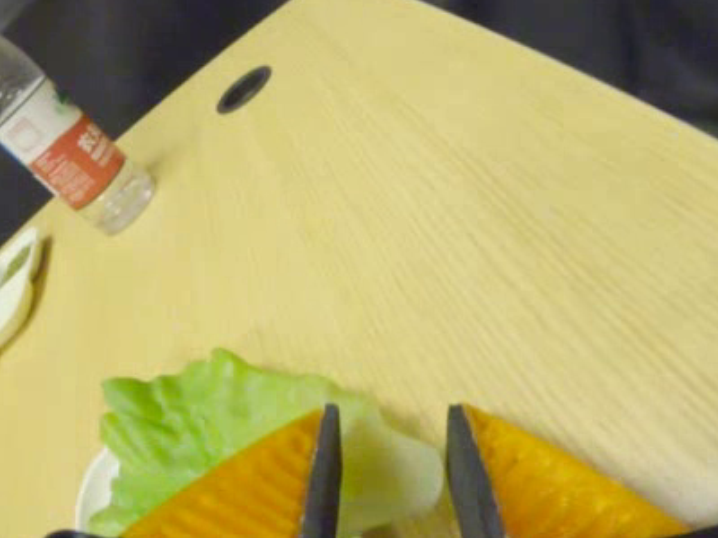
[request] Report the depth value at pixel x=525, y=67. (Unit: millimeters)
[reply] 251 mm
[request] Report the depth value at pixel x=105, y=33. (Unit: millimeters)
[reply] 623 mm
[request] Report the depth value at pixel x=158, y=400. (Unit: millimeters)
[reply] 200 mm
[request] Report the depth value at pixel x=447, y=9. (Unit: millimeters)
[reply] 724 mm
